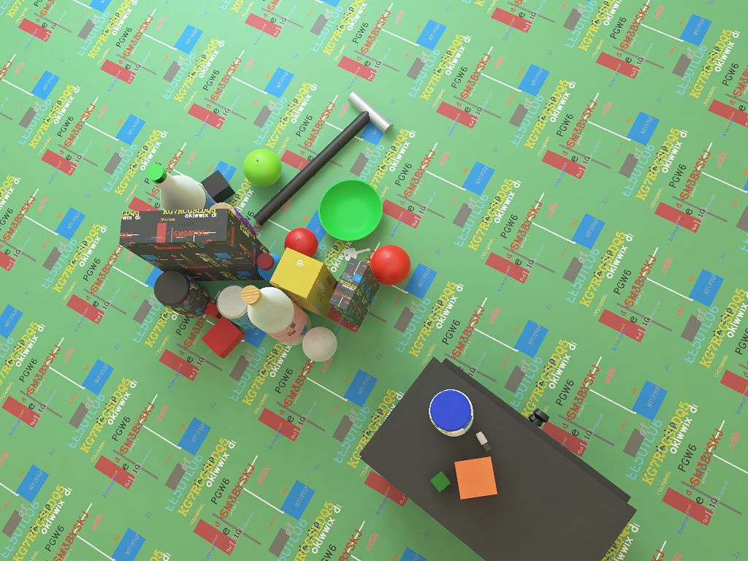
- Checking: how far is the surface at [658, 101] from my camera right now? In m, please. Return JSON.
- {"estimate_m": 1.58}
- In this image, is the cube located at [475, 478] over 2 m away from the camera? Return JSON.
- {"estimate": false}
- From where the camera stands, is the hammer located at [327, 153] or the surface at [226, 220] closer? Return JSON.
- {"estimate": "surface at [226, 220]"}
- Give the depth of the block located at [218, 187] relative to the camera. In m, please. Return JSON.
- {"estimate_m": 1.61}
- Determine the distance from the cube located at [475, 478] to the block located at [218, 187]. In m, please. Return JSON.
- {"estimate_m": 0.81}
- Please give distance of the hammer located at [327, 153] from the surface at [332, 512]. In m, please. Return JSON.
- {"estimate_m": 0.71}
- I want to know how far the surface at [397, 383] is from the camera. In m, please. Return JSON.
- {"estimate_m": 1.52}
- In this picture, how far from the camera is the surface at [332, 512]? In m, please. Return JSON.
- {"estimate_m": 1.48}
